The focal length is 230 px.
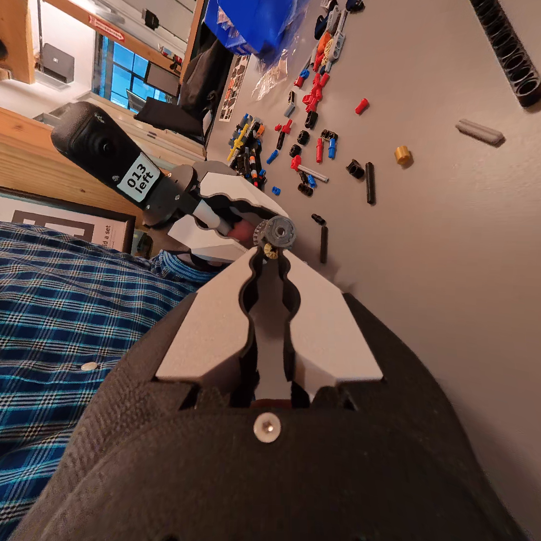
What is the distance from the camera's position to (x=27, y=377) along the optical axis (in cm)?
16.3

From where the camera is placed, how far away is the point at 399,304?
0.128 metres

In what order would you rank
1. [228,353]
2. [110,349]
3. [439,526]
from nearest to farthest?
1. [439,526]
2. [228,353]
3. [110,349]

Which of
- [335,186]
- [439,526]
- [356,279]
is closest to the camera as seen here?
[439,526]

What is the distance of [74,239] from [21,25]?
564.2 cm

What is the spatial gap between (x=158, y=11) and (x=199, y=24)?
5.171m

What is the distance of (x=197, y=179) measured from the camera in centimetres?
21.5

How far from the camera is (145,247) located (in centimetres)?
105.9

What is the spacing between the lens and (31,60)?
355.5 cm

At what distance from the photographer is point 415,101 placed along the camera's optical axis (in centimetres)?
14.3

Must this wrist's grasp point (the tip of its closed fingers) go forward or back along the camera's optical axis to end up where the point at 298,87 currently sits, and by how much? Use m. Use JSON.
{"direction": "forward", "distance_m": 0.130}

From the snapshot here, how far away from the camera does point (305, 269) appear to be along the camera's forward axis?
0.109 metres

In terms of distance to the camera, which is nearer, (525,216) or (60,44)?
(525,216)

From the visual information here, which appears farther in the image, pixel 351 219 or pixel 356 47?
pixel 356 47

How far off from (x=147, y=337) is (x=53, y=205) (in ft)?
2.425

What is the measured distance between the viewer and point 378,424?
5.0 cm

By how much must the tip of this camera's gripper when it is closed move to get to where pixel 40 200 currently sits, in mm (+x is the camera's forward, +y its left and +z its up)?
(410, 570, 159)

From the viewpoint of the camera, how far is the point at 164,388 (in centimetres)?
6.0

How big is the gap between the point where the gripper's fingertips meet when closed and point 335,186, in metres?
0.087

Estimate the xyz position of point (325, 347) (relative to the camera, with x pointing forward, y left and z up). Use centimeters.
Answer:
(7.2, -1.7, -2.4)

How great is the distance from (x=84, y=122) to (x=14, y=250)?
7.85 inches

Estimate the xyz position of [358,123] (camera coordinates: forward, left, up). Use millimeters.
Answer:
(182, -71, 118)

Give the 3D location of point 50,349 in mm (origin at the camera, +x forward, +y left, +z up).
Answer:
(188, 182, -65)

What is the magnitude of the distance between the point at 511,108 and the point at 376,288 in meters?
0.102

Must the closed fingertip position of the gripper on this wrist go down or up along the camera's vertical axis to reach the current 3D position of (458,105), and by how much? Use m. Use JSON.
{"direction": "up", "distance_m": 0.074}

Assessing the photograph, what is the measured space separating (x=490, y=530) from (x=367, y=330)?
46 millimetres
